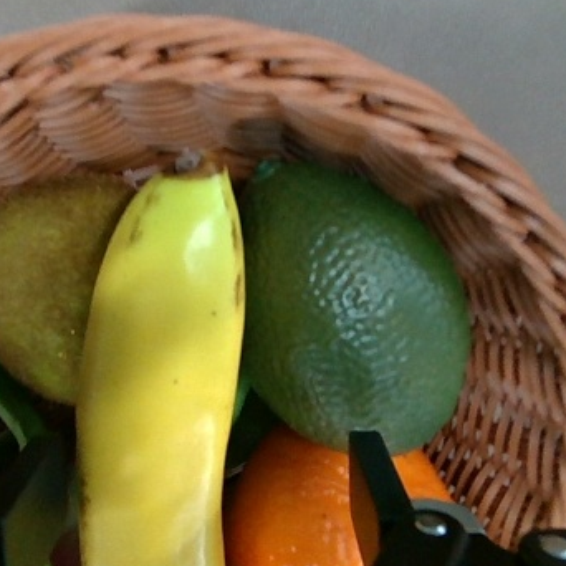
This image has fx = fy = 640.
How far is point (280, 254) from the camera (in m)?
0.15
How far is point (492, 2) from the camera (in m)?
0.21
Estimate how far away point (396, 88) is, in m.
0.15
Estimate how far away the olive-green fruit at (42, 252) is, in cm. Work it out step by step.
Real size: about 5.3 cm
Opposite edges: (10, 369), (63, 178)
Size in the image = sqrt((63 - 10)^2 + (369 - 178)^2) = 198 px
Depth = focal length * real size / size in the image = 640 * 5.3 / 198 = 17.1 cm
